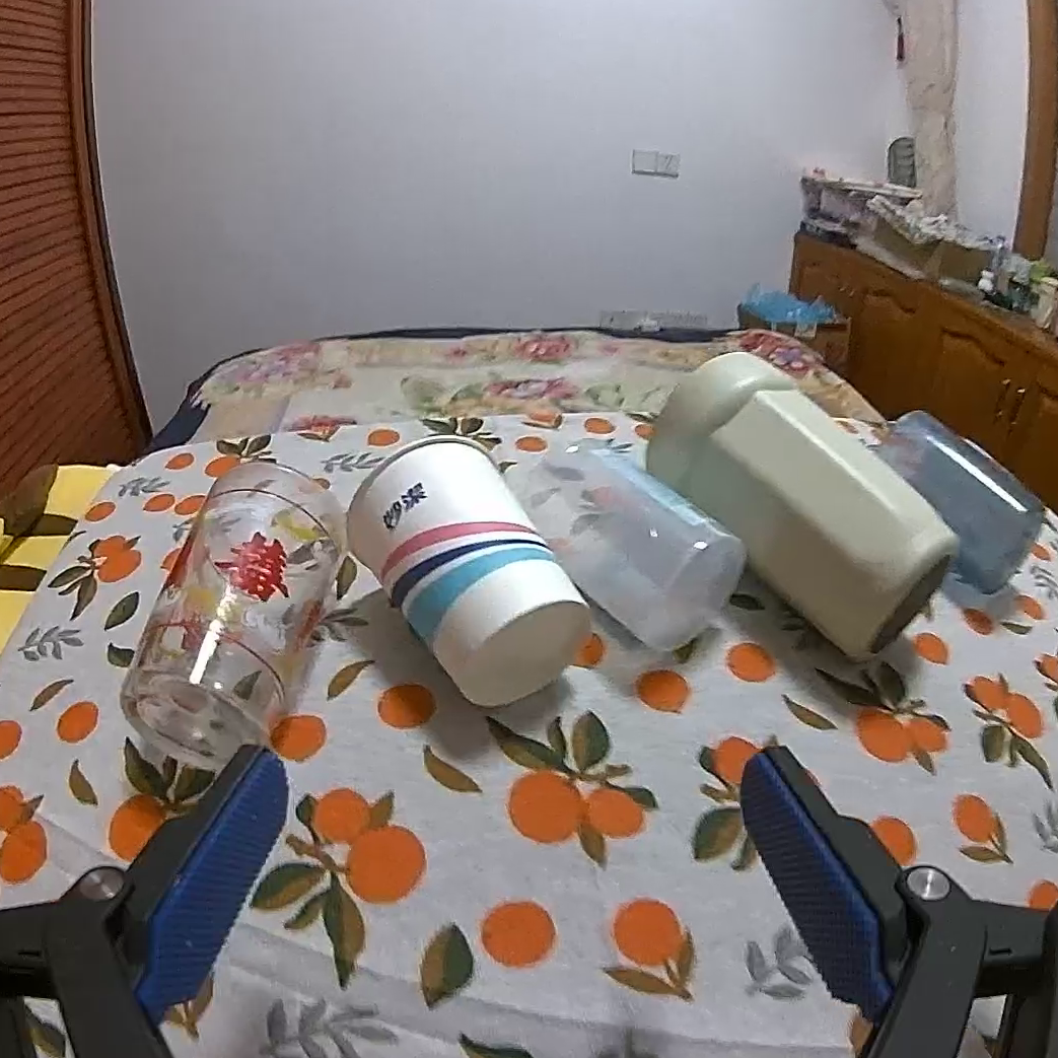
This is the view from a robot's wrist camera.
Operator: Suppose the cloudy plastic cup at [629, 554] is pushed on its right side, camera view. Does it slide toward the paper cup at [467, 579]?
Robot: yes
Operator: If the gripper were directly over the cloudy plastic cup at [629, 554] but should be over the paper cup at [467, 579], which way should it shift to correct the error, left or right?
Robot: left
